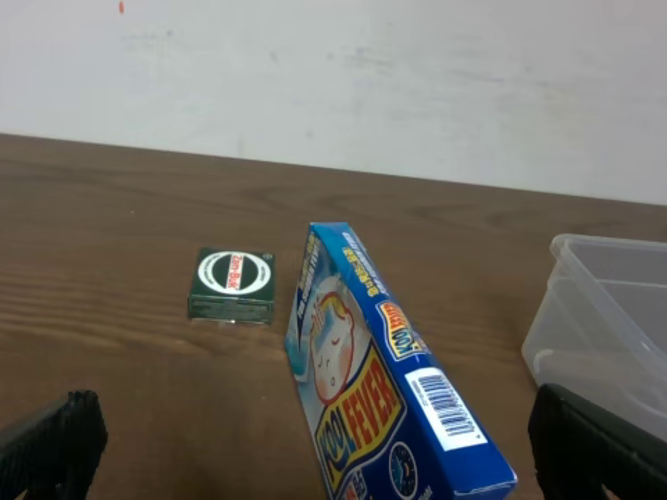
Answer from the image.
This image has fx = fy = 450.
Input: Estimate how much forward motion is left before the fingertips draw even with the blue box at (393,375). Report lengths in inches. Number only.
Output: 2.7
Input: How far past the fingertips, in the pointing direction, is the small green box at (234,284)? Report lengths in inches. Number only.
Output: 8.8
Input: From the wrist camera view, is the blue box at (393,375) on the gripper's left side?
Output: No
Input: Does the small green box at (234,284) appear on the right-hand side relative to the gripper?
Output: No
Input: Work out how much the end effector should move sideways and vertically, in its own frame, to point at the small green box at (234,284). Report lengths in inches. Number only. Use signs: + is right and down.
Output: [-2.1, 3.9]
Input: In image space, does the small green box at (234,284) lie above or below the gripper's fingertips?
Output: Above
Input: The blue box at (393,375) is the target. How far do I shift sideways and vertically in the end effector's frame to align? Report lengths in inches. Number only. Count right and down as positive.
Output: [1.4, 2.1]
